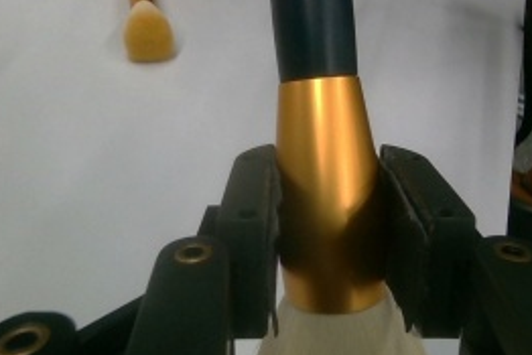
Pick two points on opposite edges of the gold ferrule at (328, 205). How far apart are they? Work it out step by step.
Actual span ≈ 4.2 cm
Edges: (318, 80), (337, 312)
Apparent span = √((337 - 318)² + (312 - 80)²) = 233 px
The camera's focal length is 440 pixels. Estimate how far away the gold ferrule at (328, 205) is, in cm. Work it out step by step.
Distance = focal length × actual span / apparent span = 440 × 4.2 / 233 = 7.9 cm
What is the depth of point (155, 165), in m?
0.236
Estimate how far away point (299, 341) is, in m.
0.081
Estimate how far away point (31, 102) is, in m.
0.243
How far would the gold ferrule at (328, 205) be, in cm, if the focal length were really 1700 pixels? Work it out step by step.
Distance = focal length × actual span / apparent span = 1700 × 4.2 / 233 = 30.6 cm
